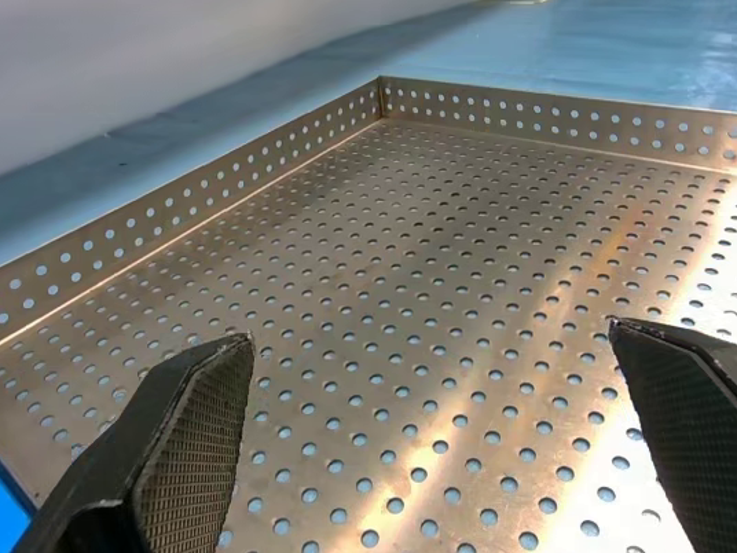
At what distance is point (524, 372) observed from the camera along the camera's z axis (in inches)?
9.85

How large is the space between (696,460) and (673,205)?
0.312m

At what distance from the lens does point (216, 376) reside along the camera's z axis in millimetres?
87

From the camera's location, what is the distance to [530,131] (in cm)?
43.7

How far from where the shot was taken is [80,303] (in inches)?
13.30

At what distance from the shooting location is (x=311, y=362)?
27.2cm

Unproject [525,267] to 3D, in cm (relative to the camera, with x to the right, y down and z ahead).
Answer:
(9.0, -0.5, 31.0)

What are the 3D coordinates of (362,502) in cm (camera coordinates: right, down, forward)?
(-0.2, 8.7, 20.9)

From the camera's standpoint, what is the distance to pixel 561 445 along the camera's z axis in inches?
8.57

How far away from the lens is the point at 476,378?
25.1cm

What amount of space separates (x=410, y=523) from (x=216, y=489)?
0.136 metres

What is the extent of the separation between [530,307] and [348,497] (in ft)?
0.446

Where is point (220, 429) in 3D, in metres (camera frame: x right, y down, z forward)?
(-0.023, 0.024, 0.087)

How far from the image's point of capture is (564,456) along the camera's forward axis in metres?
0.214

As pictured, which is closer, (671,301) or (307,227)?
(671,301)

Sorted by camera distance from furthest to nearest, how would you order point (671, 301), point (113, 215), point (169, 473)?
point (113, 215) → point (671, 301) → point (169, 473)

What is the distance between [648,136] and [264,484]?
0.347 m

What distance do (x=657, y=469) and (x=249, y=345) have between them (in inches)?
2.90

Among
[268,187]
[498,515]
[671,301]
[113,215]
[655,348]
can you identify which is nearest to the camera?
[655,348]

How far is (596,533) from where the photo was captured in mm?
189

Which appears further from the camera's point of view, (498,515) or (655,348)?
(498,515)

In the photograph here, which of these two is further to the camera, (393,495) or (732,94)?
(732,94)

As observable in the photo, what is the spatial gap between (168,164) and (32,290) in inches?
7.31
